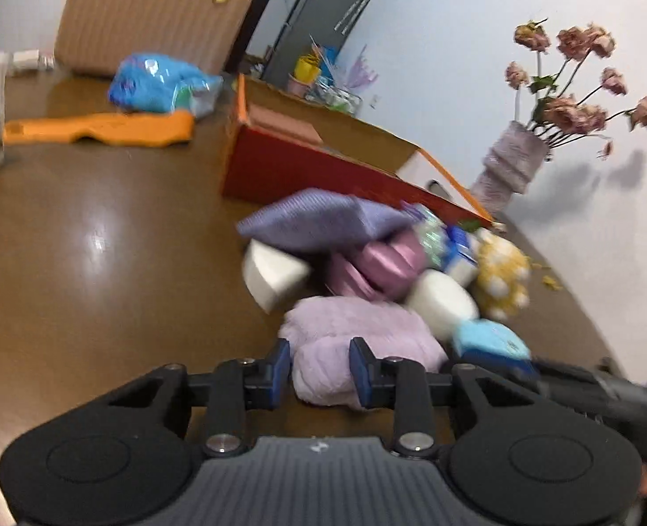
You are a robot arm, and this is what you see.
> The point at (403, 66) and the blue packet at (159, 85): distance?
1.692 m
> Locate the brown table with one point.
(79, 258)
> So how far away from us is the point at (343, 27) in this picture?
2.395 m
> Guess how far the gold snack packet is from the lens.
not visible
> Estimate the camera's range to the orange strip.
0.265 m
